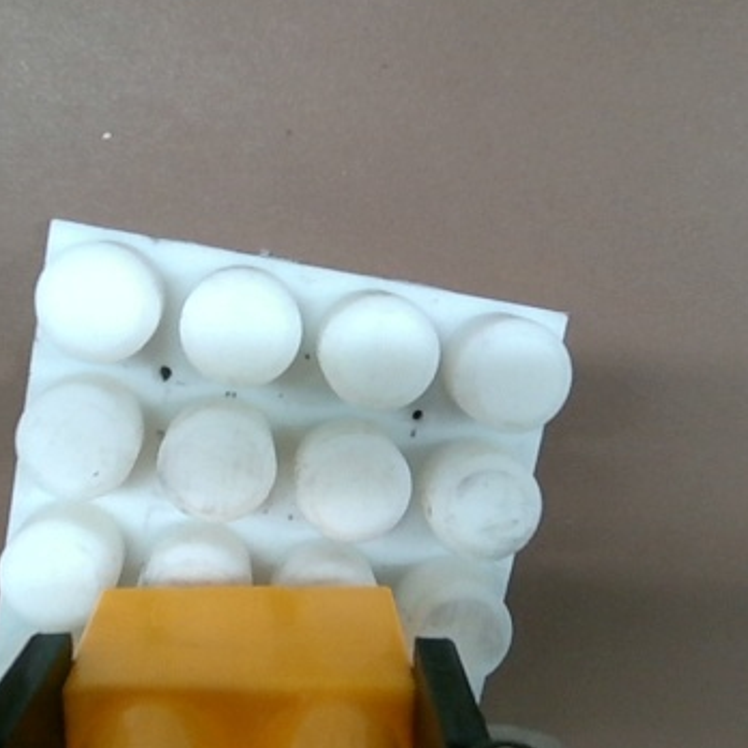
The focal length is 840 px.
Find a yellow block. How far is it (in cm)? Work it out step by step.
Pixel: (233, 710)
Endpoints: (67, 726), (409, 726)
Size in the image = 409 − 67 = 342 px
Physical size ≈ 5.8 cm
Distance from the camera = focal length × physical size ÷ size in the image = 840 × 5.8 ÷ 342 = 14.2 cm
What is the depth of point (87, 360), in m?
0.190
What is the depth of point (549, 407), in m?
0.189
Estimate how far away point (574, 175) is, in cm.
20.8
